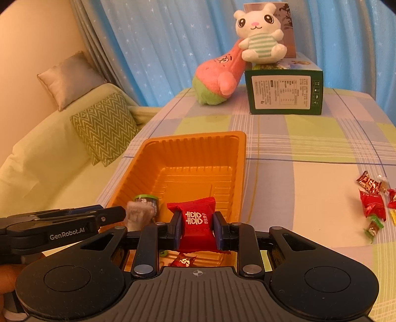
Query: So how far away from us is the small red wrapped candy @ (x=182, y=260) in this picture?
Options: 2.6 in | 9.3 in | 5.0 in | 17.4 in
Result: 9.3 in
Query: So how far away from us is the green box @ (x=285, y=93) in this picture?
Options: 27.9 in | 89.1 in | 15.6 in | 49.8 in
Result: 15.6 in
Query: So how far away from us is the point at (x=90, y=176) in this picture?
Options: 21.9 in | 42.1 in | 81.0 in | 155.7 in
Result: 42.1 in
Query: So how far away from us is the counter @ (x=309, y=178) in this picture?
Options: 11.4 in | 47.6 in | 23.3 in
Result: 11.4 in
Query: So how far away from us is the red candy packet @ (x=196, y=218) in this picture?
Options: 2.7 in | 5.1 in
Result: 5.1 in
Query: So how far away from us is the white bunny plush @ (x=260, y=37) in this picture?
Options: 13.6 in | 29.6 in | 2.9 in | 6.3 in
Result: 13.6 in
